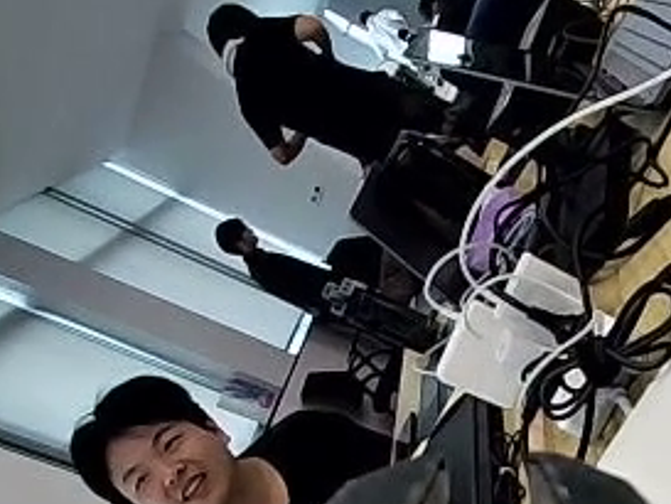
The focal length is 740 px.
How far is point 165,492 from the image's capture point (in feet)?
3.729

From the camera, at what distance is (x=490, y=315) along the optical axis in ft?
2.021

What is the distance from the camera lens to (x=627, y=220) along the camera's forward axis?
0.664m

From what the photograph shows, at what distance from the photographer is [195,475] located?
1142 mm

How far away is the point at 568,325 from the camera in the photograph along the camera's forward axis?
556 millimetres

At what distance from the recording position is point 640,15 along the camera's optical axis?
90.5 centimetres

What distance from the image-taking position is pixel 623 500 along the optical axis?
7.1 cm

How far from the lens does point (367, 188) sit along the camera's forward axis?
3.545ft

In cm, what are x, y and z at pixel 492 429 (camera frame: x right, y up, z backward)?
(15.5, -17.5, -73.0)

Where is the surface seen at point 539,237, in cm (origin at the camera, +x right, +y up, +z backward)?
(21.6, 1.9, -79.9)

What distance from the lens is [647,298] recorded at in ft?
1.571

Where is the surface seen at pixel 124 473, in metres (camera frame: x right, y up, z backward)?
(-0.316, -0.333, -1.160)
